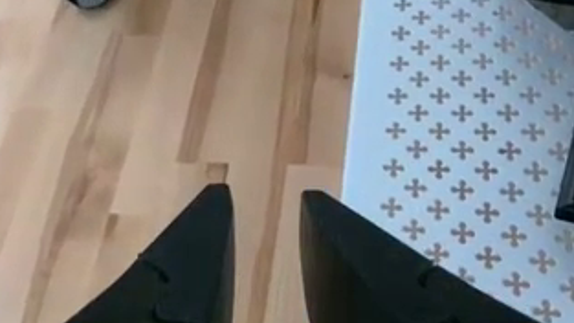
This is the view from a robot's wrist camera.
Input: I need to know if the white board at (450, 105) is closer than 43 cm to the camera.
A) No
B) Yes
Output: B
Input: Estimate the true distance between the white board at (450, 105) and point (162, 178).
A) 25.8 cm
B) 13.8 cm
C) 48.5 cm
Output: A
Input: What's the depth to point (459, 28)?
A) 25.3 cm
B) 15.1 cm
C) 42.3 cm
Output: A
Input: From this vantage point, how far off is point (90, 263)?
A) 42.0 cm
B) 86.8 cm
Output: A
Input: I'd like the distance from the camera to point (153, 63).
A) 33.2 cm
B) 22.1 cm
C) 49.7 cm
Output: C
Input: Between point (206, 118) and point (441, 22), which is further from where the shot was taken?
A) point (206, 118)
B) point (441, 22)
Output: A
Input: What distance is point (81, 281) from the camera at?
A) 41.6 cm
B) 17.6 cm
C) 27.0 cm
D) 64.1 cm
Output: A
